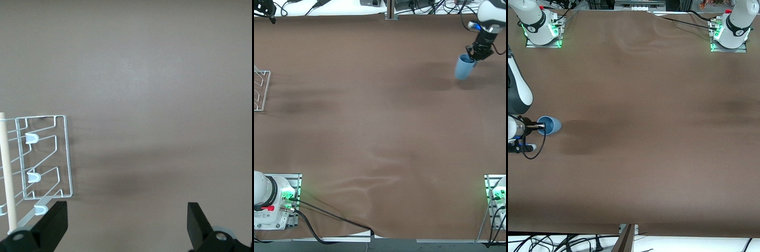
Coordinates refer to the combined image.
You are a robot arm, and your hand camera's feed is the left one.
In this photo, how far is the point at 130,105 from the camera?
55.0cm

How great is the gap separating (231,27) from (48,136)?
0.567m

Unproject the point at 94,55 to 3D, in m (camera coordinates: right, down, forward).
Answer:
(-0.081, -0.185, 0.541)

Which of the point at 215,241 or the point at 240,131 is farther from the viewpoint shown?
the point at 240,131

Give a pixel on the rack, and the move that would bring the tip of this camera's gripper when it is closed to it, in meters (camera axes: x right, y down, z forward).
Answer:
[46,160], offset (-0.222, 0.032, 0.417)

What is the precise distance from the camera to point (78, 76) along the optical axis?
54.9 centimetres

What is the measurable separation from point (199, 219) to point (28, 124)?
55.1 cm

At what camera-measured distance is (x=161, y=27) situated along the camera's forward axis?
20.66 inches

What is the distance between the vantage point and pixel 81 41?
1.771 ft

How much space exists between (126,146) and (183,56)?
28.7 centimetres

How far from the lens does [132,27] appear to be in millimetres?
529

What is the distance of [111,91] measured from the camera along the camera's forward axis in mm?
548

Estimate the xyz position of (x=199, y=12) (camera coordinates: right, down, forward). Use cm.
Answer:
(19.1, -29.7, 51.7)

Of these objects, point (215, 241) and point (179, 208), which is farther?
point (179, 208)

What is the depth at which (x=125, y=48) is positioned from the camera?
21.05 inches

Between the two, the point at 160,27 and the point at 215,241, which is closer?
the point at 215,241

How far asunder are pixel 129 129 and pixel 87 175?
17.5 centimetres

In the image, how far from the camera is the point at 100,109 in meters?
0.555
